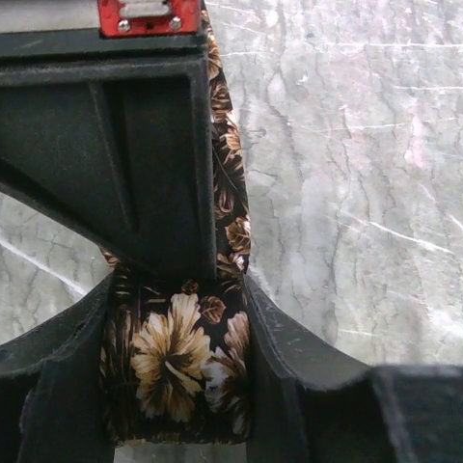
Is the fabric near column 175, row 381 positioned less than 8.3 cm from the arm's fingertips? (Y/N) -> Y
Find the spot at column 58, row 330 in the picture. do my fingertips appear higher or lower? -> higher
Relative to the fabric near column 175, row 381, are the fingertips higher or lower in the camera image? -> higher
